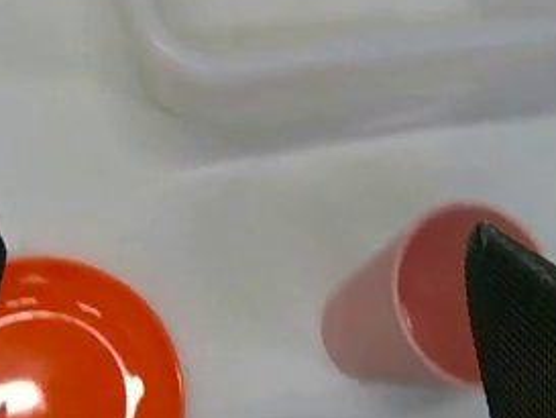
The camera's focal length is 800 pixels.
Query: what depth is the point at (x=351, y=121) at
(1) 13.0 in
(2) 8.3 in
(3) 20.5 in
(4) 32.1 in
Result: (3)
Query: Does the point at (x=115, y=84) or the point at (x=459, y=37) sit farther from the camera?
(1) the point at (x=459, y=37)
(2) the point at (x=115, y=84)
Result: (2)
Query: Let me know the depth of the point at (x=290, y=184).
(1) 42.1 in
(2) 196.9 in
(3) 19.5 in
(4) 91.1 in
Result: (3)
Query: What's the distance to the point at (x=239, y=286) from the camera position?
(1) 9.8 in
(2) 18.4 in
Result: (2)
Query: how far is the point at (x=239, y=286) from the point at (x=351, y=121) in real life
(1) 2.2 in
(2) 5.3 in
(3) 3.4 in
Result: (2)
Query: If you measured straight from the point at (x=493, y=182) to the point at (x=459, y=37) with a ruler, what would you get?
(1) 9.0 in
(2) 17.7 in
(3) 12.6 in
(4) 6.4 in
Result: (4)
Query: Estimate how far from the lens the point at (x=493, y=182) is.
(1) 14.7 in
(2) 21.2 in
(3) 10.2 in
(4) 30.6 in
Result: (2)
